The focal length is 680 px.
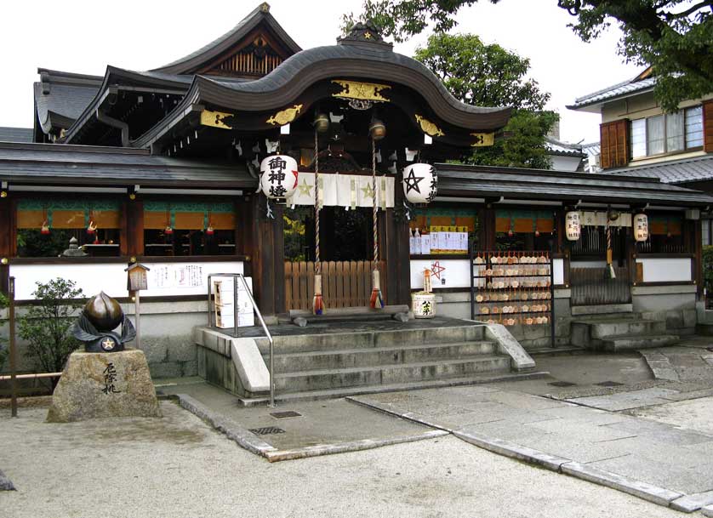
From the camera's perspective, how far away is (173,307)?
12.5 m

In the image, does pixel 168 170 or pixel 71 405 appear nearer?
pixel 71 405

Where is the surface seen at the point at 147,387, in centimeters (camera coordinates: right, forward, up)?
(-295, 957, -181)

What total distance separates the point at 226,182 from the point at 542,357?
780 cm

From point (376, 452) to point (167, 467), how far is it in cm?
222

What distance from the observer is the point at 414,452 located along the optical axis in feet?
24.4

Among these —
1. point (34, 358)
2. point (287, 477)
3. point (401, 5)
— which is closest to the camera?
point (287, 477)

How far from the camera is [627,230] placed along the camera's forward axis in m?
17.4

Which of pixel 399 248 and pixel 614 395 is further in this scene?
pixel 399 248

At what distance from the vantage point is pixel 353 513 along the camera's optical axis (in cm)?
566

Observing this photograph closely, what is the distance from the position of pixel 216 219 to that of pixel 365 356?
13.7ft

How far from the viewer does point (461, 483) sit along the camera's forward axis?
642cm

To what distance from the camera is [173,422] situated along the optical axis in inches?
364

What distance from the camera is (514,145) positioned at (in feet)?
79.4

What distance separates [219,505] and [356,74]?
851cm

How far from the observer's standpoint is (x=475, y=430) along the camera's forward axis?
812 cm

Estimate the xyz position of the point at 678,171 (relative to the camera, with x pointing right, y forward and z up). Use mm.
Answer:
(11219, 23625, 3053)

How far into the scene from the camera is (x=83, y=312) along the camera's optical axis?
9781 millimetres

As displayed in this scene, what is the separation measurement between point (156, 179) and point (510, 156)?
15.4 metres

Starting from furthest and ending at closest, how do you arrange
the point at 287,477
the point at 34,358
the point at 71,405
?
the point at 34,358 → the point at 71,405 → the point at 287,477

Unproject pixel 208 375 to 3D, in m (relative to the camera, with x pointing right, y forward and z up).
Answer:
(-2.62, 12.02, -2.07)

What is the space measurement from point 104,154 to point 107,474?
7.74 meters
